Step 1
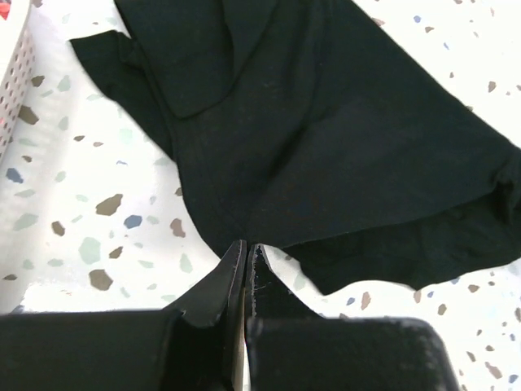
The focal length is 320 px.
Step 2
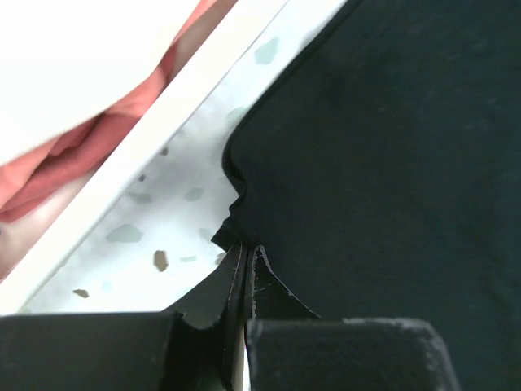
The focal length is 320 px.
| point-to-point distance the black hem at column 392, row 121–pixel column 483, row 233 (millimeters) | 101 |
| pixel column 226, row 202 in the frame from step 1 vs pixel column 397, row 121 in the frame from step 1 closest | pixel column 226, row 202 in the frame from step 1 |
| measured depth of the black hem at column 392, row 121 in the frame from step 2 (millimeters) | 180 |
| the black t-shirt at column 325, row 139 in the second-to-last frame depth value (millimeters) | 344 |
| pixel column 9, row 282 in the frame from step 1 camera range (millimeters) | 259 |
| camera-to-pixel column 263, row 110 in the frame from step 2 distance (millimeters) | 171 |
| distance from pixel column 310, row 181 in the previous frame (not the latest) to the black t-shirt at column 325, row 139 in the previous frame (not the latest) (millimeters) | 52 |
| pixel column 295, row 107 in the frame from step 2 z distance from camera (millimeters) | 173 |
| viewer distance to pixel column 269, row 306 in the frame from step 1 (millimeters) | 78 |
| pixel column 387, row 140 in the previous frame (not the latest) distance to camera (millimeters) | 366 |
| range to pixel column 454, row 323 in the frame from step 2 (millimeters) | 223 |
